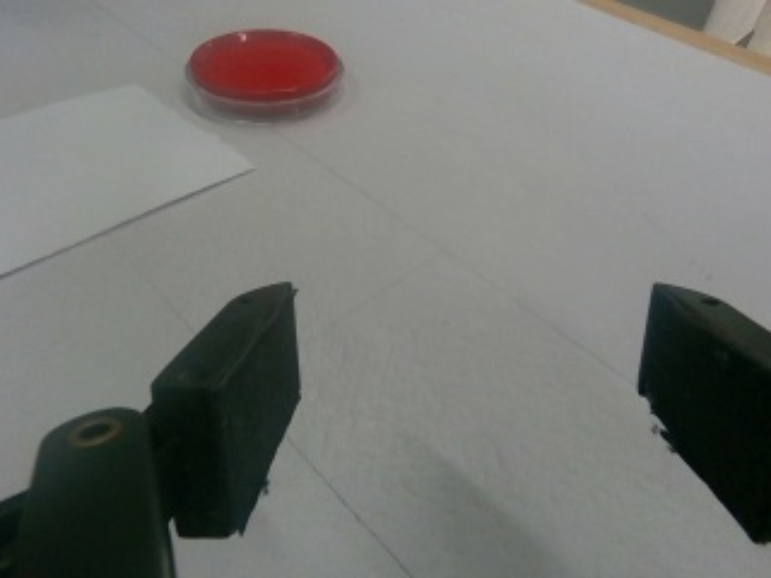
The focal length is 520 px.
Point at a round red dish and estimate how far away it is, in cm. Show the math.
Location: (263, 73)
Endpoints: (189, 72), (340, 72)
Size in pixels = 340 − 189 = 151 px
Actual size ≈ 7.5 cm
Depth = focal length × actual size ÷ size in pixels = 520 × 7.5 ÷ 151 = 25.8 cm
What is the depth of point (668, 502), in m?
0.143
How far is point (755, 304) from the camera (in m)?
0.199
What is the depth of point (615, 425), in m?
0.158
